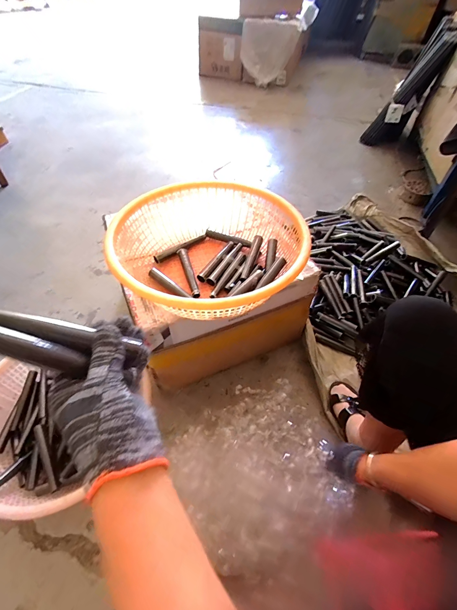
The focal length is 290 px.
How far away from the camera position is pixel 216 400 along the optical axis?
31.46 inches

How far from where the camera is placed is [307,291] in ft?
2.390

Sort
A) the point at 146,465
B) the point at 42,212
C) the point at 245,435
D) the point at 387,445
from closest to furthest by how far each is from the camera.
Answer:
the point at 146,465, the point at 387,445, the point at 245,435, the point at 42,212

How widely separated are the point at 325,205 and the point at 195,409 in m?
1.101

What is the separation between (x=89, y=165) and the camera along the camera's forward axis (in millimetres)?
1737

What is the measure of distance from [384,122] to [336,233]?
97.3 centimetres

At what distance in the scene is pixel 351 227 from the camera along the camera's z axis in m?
1.189

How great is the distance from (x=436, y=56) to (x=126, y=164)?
67.19 inches

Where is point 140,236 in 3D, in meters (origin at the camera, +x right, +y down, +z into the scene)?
(-0.210, -0.162, 0.689)

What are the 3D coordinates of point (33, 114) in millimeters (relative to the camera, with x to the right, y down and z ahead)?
(-1379, -1347, 2041)

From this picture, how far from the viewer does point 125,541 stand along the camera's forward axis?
18.2 cm

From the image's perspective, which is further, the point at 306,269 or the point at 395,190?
the point at 395,190

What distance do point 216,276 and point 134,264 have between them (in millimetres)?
195

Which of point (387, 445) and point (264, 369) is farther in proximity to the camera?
point (264, 369)

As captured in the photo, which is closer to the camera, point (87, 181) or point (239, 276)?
point (239, 276)

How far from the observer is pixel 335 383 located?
80.7cm

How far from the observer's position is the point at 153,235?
711 mm

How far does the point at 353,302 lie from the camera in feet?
3.005

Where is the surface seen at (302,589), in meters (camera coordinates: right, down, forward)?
(0.141, 0.542, 0.552)

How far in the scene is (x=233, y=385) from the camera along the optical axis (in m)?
0.828

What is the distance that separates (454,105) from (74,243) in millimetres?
1736

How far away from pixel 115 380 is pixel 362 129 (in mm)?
2568

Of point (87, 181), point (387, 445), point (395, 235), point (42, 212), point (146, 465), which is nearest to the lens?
point (146, 465)
